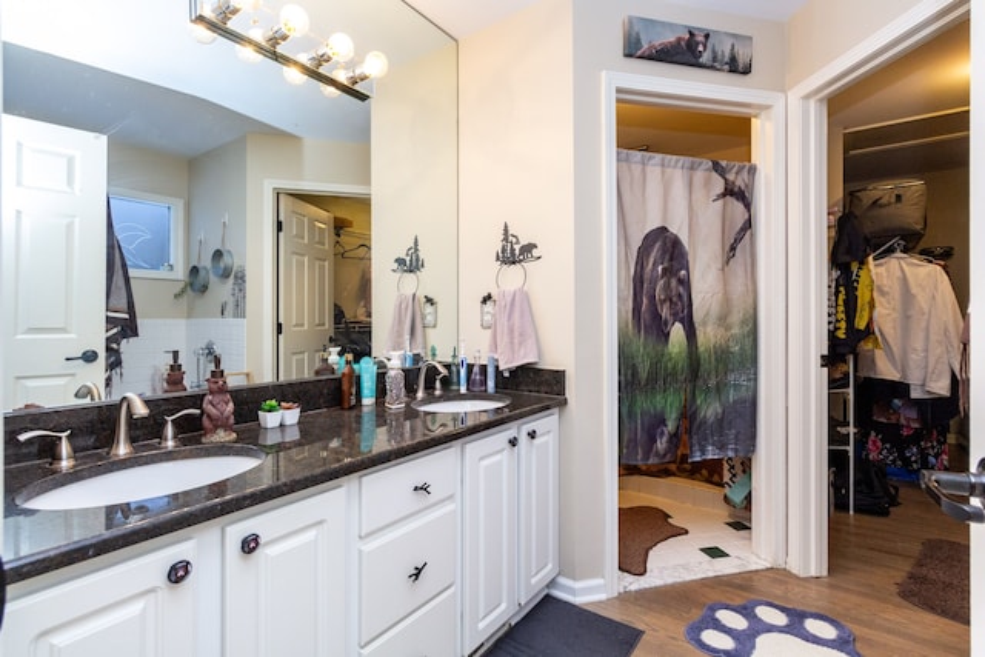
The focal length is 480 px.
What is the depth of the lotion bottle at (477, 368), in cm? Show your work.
Opposite edges: (478, 349), (476, 392)
Actual size ≈ 19.9 cm
Size in pixels = √((478 - 476)² + (392 - 349)²) = 43 px
Distance from the camera = focal length · actual size / size in pixels = 480 · 19.9 / 43 = 222.1 cm
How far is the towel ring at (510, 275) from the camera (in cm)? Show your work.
Opposite edges: (494, 277), (527, 277)
Actual size ≈ 15.0 cm
Size in pixels = 527 - 494 = 33 px
Distance from the camera = focal length · actual size / size in pixels = 480 · 15.0 / 33 = 218.2 cm
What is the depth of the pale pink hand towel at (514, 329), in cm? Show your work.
Opposite edges: (505, 289), (517, 367)
Actual size ≈ 34.5 cm
Size in pixels = √((517 - 505)² + (367 - 289)²) = 79 px
Distance from the camera = focal length · actual size / size in pixels = 480 · 34.5 / 79 = 209.6 cm
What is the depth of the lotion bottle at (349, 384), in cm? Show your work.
Opposite edges: (347, 353), (348, 409)
Actual size ≈ 21.3 cm
Size in pixels = √((348 - 347)² + (409 - 353)²) = 56 px
Distance from the camera = focal length · actual size / size in pixels = 480 · 21.3 / 56 = 182.6 cm
